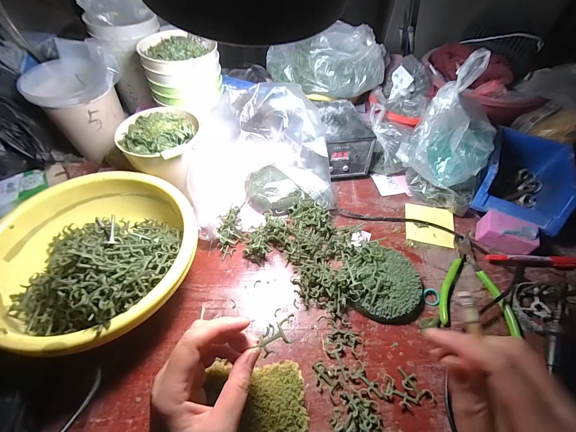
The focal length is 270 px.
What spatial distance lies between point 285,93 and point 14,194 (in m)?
0.458

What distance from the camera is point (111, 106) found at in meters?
0.464

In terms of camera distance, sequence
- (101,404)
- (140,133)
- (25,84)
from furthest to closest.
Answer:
(25,84), (140,133), (101,404)

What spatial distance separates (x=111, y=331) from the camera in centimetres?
26.0

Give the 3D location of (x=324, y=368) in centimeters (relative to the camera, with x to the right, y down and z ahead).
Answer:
(4.2, 17.9, 31.7)

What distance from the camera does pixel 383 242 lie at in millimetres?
427

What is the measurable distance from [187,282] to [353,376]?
0.801ft

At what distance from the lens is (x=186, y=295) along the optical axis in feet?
1.212

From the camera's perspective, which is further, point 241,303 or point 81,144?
point 81,144

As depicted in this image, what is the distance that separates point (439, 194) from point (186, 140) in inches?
16.05

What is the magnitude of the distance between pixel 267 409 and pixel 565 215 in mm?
489

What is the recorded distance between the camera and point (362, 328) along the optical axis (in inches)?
13.65

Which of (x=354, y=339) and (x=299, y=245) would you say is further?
(x=299, y=245)

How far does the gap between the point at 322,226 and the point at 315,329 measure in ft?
0.466

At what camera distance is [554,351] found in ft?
1.015

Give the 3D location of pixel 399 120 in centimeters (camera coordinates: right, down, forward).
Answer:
(21.5, -18.5, 52.2)

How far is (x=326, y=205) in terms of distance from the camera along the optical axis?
412 millimetres

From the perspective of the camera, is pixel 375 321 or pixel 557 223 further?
pixel 557 223

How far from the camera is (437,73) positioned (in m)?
0.582

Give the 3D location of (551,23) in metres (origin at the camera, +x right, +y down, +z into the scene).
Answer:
(0.981, -0.718, 1.006)

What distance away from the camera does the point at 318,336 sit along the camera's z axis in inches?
13.40

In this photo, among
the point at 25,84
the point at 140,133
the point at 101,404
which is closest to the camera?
the point at 101,404

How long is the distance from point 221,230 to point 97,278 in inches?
6.87
